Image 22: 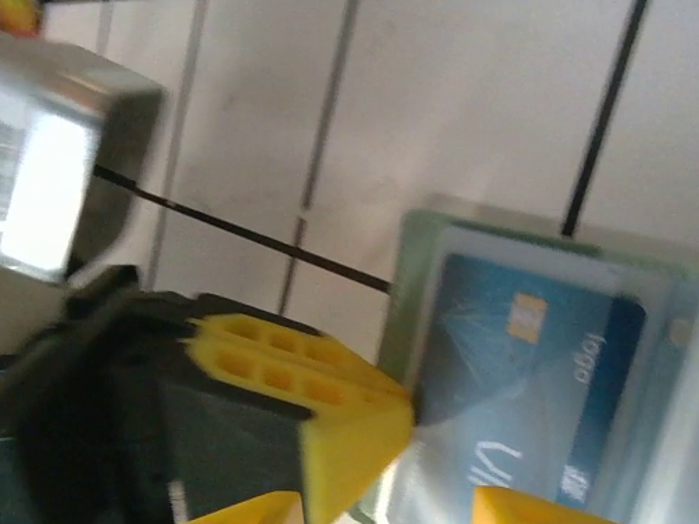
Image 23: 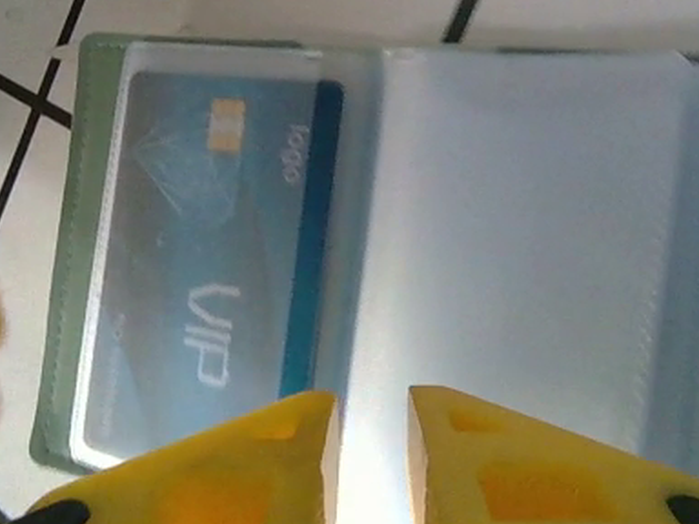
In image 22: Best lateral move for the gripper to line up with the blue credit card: right.
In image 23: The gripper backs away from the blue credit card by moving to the right.
